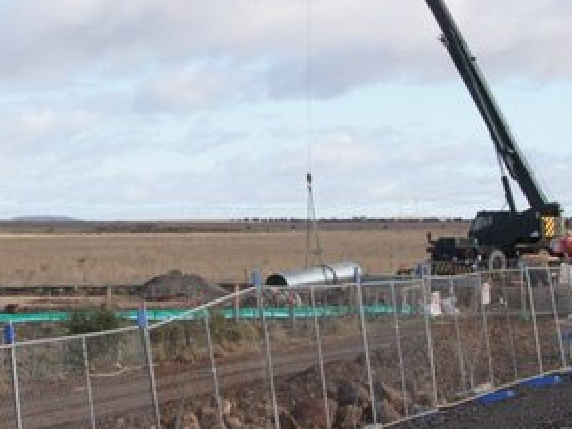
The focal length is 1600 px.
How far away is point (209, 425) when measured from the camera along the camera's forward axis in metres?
18.9

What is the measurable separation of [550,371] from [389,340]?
5.27 meters

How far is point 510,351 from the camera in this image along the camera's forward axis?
29.4 meters

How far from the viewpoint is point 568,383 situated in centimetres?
2791

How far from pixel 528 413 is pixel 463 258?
28.0m

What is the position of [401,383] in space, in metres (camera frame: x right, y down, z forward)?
(1.71, 2.51, 23.79)

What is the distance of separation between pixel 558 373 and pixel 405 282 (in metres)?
6.41

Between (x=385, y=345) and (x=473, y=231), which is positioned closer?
(x=385, y=345)

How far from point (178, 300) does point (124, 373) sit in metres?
27.2

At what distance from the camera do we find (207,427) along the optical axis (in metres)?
18.8

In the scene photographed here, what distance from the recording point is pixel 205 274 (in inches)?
3070

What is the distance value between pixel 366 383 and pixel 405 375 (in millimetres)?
1108

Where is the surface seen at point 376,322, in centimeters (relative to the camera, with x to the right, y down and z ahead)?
(150, 179, 2645)

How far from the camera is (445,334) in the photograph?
27928mm

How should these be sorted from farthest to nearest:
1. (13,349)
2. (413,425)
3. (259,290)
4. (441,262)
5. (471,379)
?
1. (441,262)
2. (471,379)
3. (413,425)
4. (259,290)
5. (13,349)

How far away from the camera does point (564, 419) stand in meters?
21.8

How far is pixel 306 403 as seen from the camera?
71.1 ft

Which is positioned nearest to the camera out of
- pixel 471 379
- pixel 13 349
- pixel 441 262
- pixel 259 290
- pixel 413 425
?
pixel 13 349

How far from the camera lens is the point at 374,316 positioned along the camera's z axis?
88.4 ft

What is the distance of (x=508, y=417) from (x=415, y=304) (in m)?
5.44

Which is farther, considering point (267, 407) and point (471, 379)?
point (471, 379)

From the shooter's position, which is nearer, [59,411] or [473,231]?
[59,411]

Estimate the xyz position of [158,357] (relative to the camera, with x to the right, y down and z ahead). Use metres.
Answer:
(-2.38, 2.66, 29.82)
